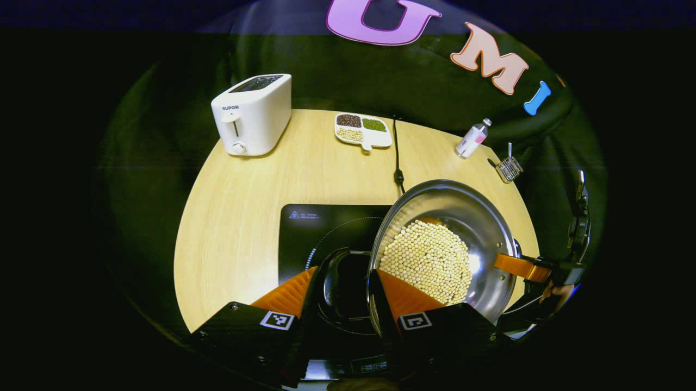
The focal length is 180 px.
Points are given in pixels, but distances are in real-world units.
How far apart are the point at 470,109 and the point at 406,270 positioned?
69.3cm

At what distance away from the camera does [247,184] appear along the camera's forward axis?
0.289m

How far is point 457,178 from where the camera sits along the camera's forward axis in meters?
0.444

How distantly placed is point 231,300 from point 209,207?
0.186 metres

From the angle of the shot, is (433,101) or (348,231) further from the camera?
(433,101)

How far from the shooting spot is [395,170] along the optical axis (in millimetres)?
400

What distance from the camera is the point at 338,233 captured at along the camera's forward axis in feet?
0.763

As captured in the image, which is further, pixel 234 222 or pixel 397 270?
pixel 234 222

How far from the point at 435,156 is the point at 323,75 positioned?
45.1cm

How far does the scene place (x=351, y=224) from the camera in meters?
0.245

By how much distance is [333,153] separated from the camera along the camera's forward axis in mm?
386

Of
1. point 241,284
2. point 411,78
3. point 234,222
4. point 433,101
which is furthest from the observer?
point 433,101

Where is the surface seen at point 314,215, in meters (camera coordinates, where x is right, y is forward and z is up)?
(-0.046, 0.238, -0.027)

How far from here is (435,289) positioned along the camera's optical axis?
19.1 centimetres

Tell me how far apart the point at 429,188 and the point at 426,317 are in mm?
175

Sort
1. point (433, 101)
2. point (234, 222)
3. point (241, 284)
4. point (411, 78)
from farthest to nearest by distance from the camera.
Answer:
point (433, 101) → point (411, 78) → point (234, 222) → point (241, 284)

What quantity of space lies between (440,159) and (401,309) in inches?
20.46

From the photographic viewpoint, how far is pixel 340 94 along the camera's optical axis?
46.9cm

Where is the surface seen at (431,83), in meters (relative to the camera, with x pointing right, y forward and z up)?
(0.274, 0.400, 0.424)

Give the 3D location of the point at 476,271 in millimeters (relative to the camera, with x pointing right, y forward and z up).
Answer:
(223, 214, -143)

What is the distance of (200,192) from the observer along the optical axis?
9.89 inches

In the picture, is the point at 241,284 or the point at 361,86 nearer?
the point at 241,284

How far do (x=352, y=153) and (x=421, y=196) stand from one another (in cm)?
24.0
